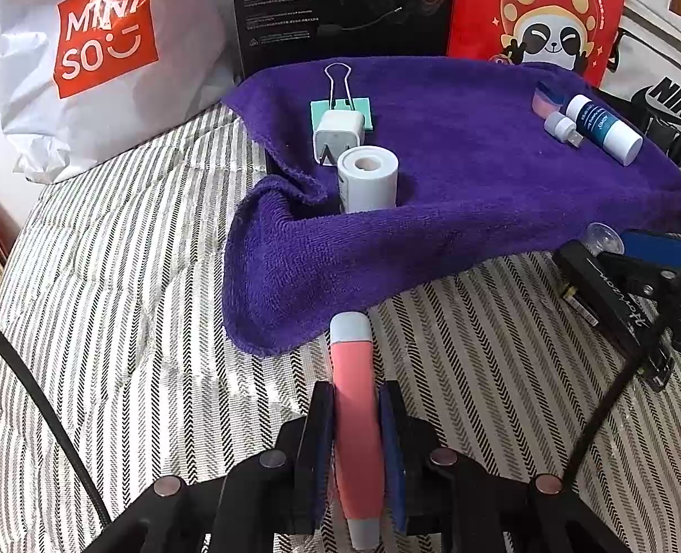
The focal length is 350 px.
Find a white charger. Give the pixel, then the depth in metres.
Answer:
(338, 137), 0.187 metres

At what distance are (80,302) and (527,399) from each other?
0.758ft

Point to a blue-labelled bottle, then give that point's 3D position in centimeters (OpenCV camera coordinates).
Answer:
[605, 129], at (23.0, -13.8, 21.7)

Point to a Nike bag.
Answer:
[680,112]

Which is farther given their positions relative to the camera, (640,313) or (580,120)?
(580,120)

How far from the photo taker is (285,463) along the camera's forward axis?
0.240 ft

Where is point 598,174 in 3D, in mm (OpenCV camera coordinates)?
(201, -86, 208)

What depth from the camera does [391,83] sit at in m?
0.262

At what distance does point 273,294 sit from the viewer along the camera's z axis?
0.129 metres

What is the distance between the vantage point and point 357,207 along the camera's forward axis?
0.161 meters

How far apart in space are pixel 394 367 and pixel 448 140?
0.170 m

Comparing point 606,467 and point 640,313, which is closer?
point 606,467

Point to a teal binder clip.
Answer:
(341, 106)

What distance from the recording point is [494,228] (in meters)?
0.138

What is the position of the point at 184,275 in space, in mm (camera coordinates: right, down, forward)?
(-80, -1, 163)

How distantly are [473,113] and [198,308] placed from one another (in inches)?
9.98

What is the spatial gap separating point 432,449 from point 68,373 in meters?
0.172

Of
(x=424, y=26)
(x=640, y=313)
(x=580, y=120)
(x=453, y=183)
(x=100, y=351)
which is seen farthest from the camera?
(x=424, y=26)

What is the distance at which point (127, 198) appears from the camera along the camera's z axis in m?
0.211

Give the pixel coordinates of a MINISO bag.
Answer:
(97, 45)

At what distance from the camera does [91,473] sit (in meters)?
0.100

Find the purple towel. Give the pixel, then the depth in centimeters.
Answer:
(445, 185), 18.9 centimeters

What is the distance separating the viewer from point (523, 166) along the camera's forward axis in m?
0.205
